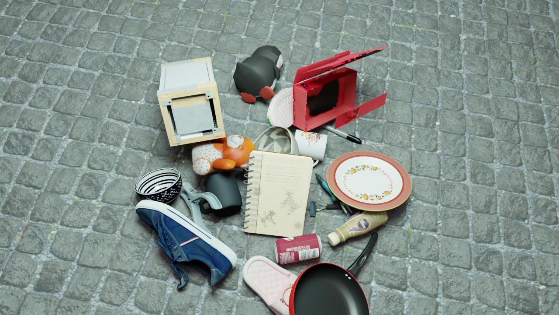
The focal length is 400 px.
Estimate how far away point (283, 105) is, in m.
1.17
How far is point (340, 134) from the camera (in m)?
1.20
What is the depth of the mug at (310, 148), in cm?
114.5
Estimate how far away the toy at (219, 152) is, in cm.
106.6
